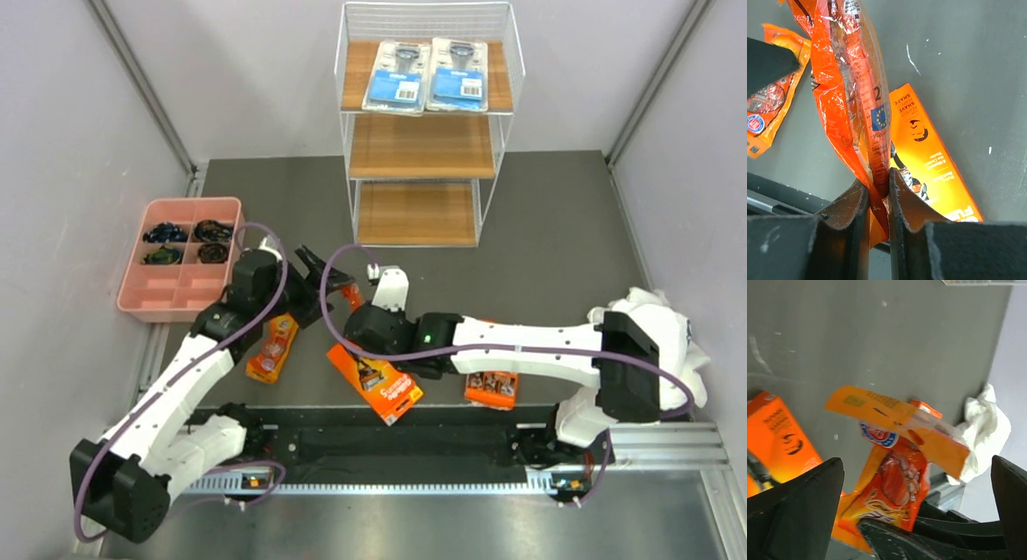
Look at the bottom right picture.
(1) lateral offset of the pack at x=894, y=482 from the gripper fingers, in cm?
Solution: left 1.4
